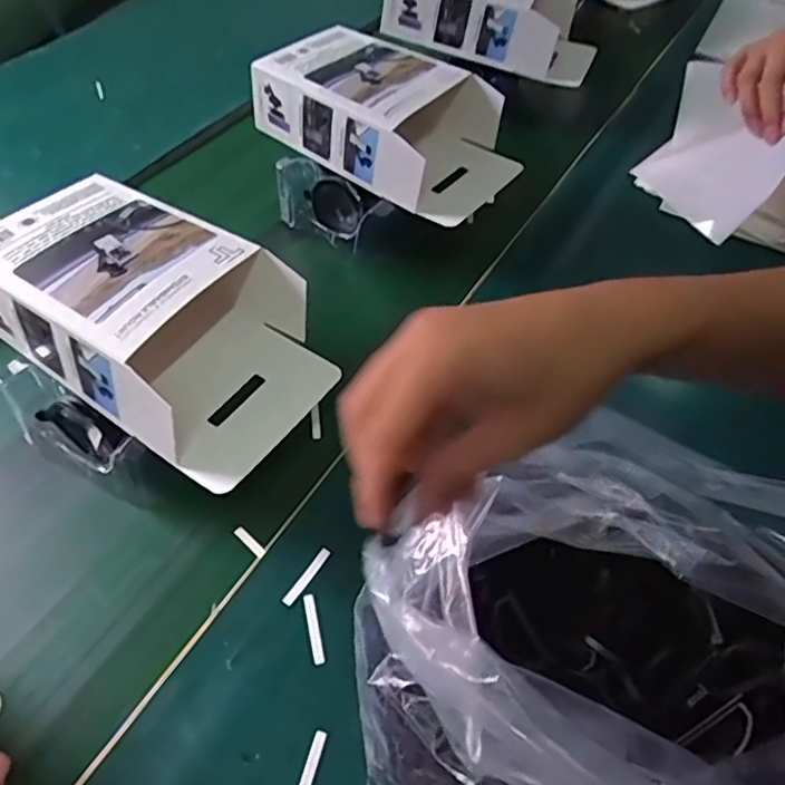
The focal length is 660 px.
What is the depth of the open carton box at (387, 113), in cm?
67.5
